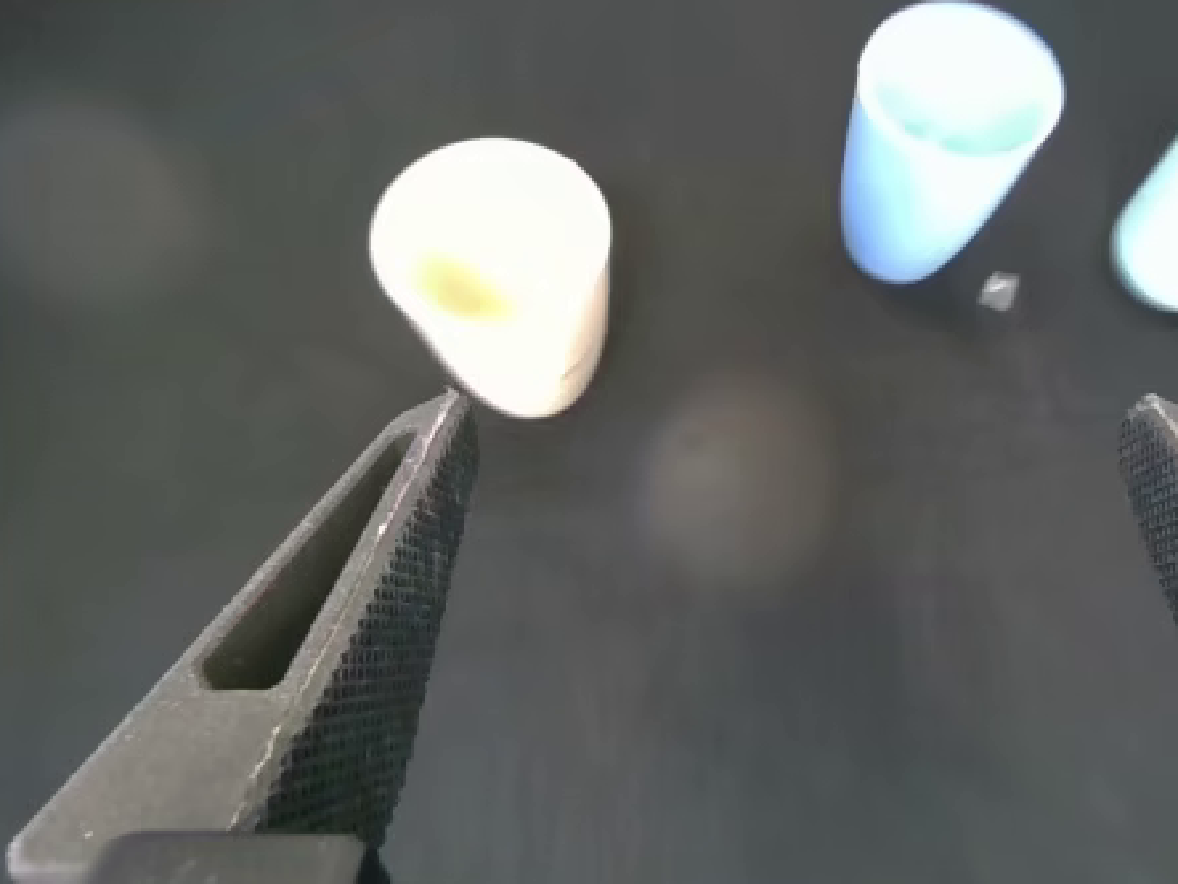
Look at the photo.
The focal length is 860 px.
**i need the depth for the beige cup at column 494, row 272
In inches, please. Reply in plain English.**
The depth of the beige cup at column 494, row 272 is 13.8 inches.

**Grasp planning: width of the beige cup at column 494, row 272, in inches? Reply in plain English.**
The physical width of the beige cup at column 494, row 272 comes out to 3.0 inches.

